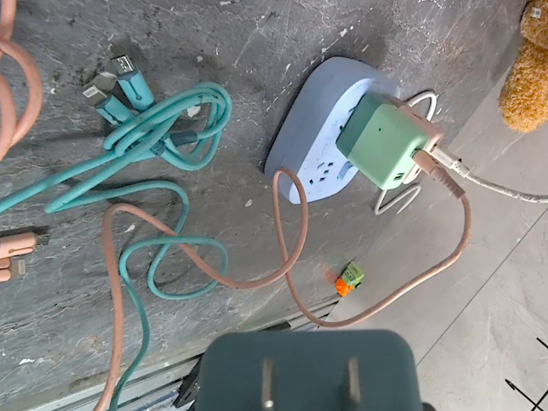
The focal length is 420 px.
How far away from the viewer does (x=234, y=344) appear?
82mm

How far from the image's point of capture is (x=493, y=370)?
0.68 meters

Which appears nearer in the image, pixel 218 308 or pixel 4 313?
pixel 4 313

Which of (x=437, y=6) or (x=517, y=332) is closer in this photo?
(x=437, y=6)

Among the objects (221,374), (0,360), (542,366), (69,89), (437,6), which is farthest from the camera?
(542,366)

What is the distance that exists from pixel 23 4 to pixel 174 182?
11.6cm

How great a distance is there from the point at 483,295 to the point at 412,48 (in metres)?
0.50

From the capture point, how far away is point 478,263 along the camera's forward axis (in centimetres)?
70.3

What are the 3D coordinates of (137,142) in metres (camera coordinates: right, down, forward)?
(-0.054, -0.024, 0.178)

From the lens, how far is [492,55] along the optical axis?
53.6 centimetres

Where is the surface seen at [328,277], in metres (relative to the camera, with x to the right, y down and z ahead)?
(0.088, 0.102, 0.648)

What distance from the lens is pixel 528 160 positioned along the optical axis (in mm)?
679

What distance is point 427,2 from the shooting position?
1.037 feet

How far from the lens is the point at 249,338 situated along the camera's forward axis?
0.08 m

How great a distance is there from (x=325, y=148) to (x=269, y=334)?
205 millimetres

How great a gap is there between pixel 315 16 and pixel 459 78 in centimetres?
33.6

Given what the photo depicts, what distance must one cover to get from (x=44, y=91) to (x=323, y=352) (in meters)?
0.14

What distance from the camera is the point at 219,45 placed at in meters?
0.20

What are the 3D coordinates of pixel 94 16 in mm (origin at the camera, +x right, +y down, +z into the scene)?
(-61, -62, 152)

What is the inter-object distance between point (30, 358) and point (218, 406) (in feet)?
0.72

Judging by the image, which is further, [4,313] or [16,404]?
[16,404]

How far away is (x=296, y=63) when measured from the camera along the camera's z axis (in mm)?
249

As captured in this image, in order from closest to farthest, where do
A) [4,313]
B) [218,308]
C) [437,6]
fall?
[4,313]
[437,6]
[218,308]
